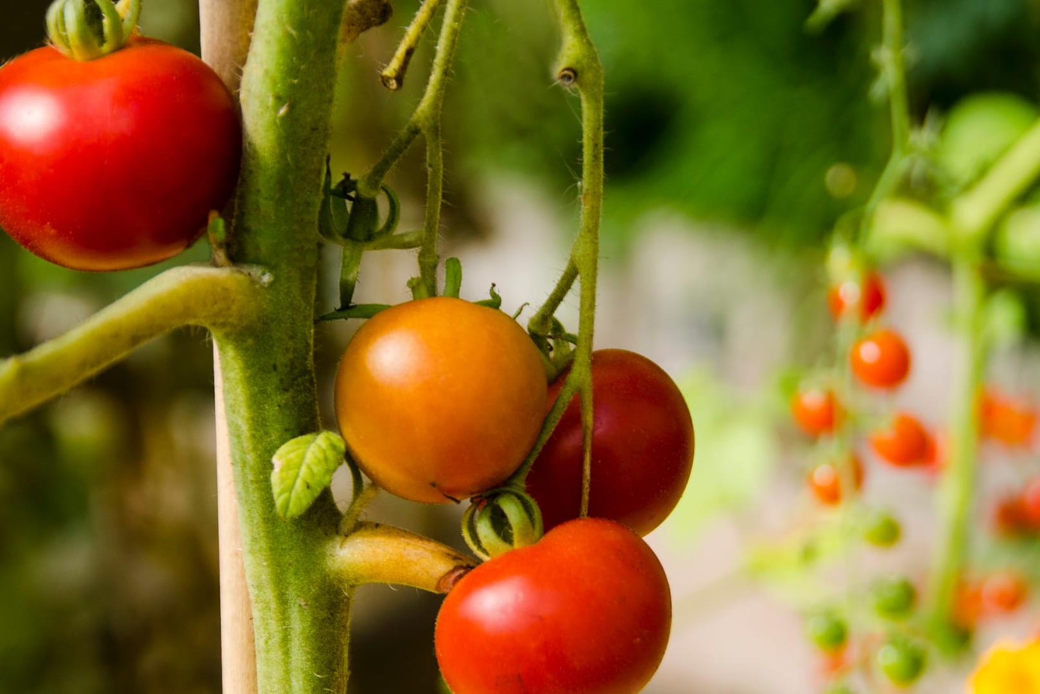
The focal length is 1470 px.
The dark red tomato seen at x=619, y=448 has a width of 5.8 centimeters.
